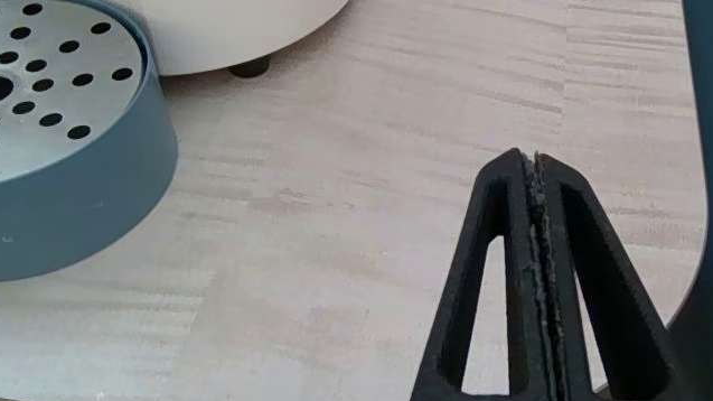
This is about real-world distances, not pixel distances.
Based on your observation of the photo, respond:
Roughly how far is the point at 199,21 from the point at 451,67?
0.13 meters

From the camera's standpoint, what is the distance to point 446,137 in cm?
34.3

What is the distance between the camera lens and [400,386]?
10.16 inches

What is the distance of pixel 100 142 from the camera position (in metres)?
0.28

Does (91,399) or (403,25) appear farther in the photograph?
(403,25)

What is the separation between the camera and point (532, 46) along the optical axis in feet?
1.27

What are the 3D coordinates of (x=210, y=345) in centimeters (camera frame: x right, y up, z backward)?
(-5.2, -5.3, -27.3)

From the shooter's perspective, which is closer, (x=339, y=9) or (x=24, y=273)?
(x=24, y=273)

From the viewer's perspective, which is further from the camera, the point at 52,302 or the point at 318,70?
the point at 318,70

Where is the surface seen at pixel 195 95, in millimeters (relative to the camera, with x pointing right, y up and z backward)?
(-77, 51, -369)

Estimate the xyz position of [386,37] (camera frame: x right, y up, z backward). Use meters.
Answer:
(0.017, 0.089, -0.397)

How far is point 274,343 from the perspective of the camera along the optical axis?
0.893 feet

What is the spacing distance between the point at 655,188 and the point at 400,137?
12.2cm

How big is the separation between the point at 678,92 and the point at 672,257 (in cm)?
11.5

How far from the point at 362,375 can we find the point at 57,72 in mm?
169

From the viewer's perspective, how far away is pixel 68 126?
0.28m

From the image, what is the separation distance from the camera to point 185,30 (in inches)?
13.19

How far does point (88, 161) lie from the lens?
0.911 feet

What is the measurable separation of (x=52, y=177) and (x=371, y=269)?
0.392 feet

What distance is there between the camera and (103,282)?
0.30 meters

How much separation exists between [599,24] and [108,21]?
25.8 cm
